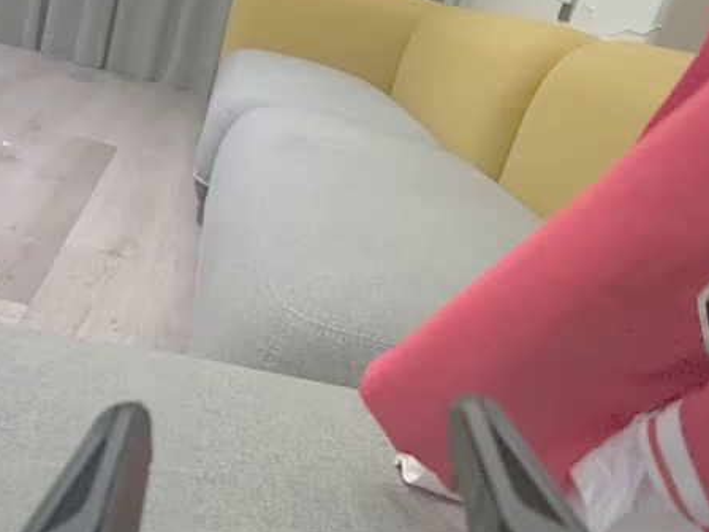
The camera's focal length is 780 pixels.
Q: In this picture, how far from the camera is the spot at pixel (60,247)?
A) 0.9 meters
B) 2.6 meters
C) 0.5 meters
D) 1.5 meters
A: D
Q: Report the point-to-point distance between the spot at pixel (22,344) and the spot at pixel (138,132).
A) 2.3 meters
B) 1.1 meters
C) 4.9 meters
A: A
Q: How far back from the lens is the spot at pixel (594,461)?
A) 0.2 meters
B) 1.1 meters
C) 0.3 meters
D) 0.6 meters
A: C
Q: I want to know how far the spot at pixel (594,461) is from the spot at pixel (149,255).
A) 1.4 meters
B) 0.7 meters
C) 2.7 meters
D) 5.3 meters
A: A
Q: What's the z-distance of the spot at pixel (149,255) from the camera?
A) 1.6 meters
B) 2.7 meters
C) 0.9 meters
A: A
